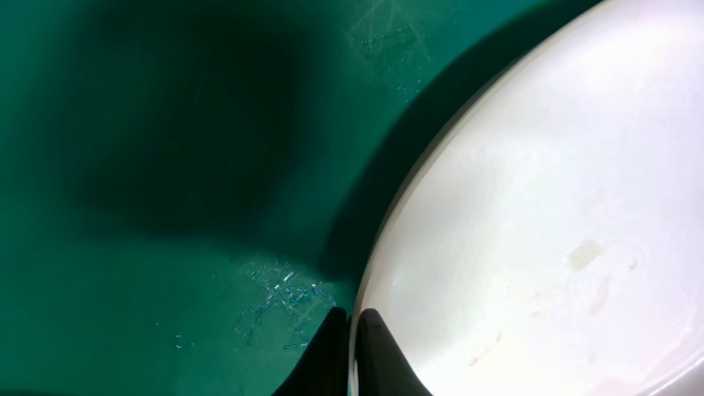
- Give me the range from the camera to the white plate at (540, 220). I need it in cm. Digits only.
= 11.5
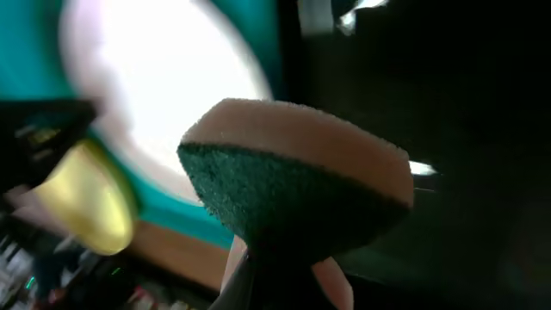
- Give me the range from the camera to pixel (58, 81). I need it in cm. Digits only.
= 29.4
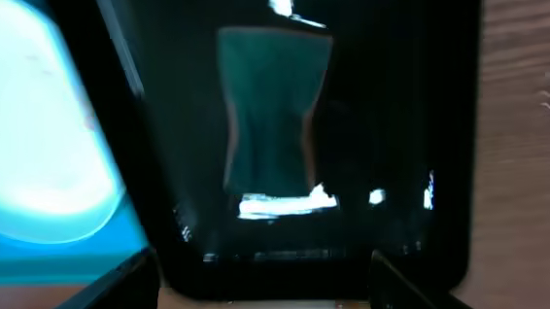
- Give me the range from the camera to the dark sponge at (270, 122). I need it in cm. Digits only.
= 18.4
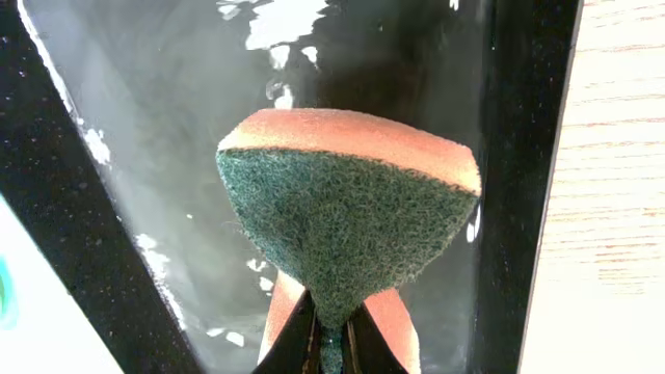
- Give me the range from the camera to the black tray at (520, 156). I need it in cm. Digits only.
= 11.3
